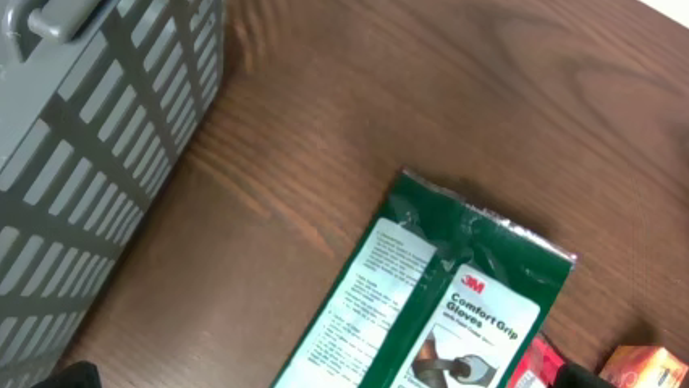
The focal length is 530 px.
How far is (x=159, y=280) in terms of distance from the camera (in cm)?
38.3

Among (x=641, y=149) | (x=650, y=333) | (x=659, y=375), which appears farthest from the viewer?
(x=641, y=149)

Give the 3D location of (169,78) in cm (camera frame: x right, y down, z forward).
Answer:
(-9.4, -6.2, 27.7)

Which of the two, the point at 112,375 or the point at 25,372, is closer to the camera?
the point at 25,372

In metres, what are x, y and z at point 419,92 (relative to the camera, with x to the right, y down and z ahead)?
(0.062, -0.084, 0.446)

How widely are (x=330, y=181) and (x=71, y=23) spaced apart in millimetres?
270

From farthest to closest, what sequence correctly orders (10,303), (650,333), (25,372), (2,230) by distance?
(650,333) > (25,372) > (10,303) > (2,230)

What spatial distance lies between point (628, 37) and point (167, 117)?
1.348ft

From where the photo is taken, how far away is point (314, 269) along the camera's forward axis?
1.313 ft

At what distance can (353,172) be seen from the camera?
422mm

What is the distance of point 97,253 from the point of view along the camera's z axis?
1.024 feet

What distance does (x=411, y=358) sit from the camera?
1.154ft

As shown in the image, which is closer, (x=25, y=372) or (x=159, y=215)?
(x=25, y=372)

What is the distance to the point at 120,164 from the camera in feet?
0.887

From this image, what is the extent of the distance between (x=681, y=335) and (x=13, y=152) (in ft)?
1.549

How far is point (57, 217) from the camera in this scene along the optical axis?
0.749 feet

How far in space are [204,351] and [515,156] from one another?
29.2 cm

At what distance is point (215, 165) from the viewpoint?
0.409 m

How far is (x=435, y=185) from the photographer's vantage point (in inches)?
16.02

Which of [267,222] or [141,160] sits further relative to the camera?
[267,222]

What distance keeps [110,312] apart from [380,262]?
0.660 feet

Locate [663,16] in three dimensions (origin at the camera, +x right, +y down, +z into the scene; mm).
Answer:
(291, -162, 494)

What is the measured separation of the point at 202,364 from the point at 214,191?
12.9cm
